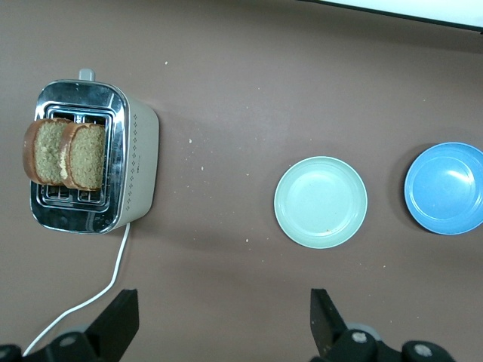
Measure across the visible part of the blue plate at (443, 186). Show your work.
True size ≈ 19.4 cm
Opposite edges: (443, 143), (443, 234)
Apparent size = 234 - 143 = 91 px
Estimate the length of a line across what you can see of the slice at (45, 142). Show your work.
True size ≈ 10.0 cm
Opposite edges: (39, 183), (49, 118)
Apparent size = sqrt((49 - 39)^2 + (183 - 118)^2) = 66 px
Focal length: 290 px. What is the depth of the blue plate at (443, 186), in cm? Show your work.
Distance = focal length * true size / apparent size = 290 * 19.4 / 91 = 61.8 cm
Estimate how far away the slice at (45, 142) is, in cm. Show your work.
Distance = focal length * true size / apparent size = 290 * 10.0 / 66 = 43.9 cm
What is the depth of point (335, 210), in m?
0.638
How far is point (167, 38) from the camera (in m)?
0.635
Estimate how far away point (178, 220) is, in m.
0.655
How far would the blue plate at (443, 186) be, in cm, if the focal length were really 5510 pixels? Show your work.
Distance = focal length * true size / apparent size = 5510 * 19.4 / 91 = 1174.7 cm
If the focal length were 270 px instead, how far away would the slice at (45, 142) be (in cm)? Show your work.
Distance = focal length * true size / apparent size = 270 * 10.0 / 66 = 40.9 cm
